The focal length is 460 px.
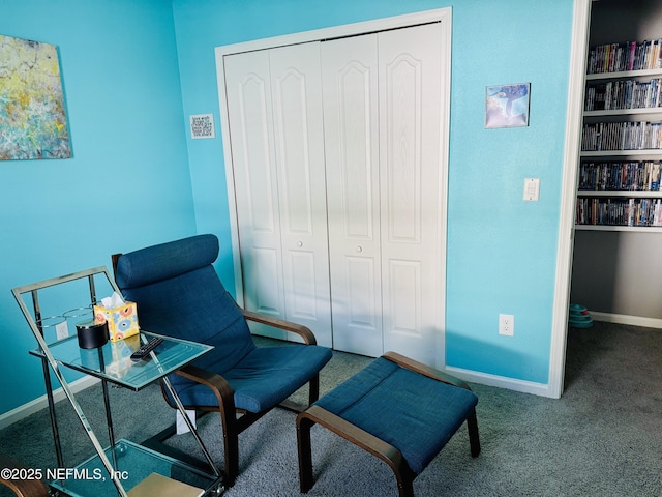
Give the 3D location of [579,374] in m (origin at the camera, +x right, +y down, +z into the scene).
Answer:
(1.47, 0.74, 2.72)

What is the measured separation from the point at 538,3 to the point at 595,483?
2109 mm

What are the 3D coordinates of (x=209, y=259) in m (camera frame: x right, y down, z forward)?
(-0.66, 0.06, 2.49)

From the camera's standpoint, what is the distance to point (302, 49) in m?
2.79

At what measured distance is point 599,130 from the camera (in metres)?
3.18

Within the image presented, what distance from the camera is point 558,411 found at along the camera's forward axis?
2.36 metres

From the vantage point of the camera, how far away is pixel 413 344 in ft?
9.36

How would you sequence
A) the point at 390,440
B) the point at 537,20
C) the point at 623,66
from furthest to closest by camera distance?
the point at 623,66 > the point at 537,20 > the point at 390,440

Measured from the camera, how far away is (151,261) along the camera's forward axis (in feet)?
7.06

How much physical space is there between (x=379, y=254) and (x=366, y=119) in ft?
2.65

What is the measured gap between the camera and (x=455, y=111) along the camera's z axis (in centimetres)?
243

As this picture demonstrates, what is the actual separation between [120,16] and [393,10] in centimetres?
166

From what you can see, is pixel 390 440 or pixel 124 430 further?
pixel 124 430

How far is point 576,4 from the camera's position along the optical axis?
6.81ft

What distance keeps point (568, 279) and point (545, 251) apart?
179mm

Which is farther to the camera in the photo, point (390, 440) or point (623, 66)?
point (623, 66)

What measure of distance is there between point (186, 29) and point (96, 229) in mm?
1494

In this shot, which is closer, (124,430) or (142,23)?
(124,430)

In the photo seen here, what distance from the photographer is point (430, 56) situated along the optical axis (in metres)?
2.45

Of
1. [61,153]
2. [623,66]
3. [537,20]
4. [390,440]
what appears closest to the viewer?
[390,440]

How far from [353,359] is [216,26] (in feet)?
7.77

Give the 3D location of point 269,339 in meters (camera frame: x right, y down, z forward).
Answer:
(-0.46, 0.67, 3.41)

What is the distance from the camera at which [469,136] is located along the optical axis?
2416 millimetres
